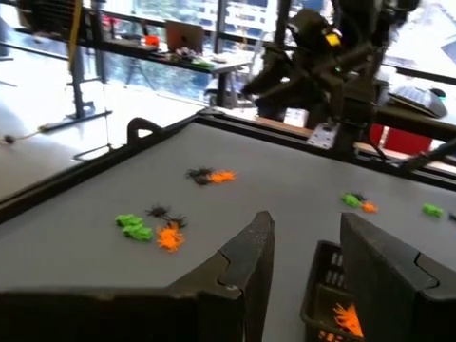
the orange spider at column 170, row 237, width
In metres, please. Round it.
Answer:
About 0.03 metres
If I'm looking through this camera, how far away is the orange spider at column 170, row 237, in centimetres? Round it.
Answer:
About 38 centimetres
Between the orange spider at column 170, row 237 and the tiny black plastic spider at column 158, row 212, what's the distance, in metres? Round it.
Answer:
About 0.06 metres
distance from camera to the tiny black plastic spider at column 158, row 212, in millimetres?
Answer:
About 424 millimetres
